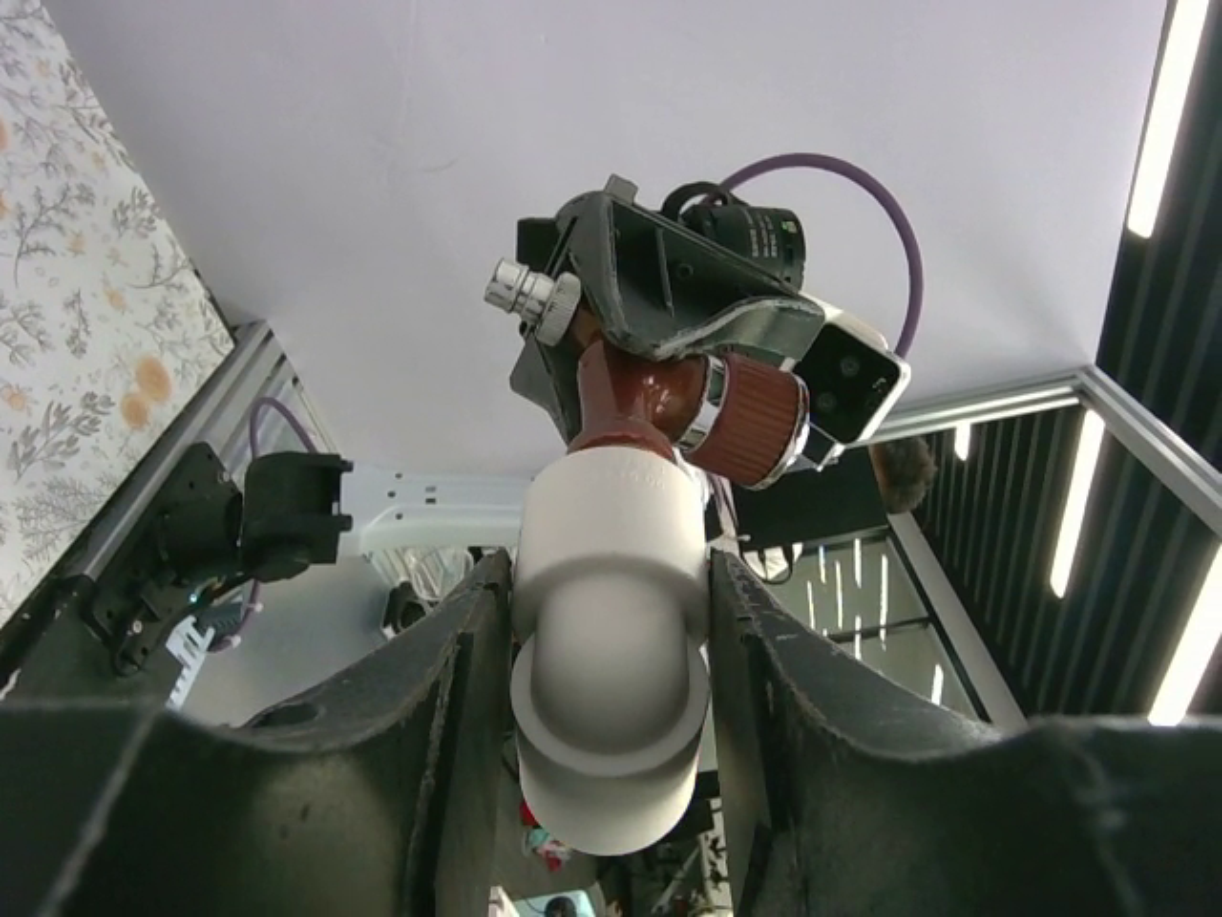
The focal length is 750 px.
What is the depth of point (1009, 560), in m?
3.798
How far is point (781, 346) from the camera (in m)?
0.284
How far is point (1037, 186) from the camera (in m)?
0.774
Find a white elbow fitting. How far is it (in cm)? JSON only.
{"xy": [608, 692], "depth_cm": 11.7}
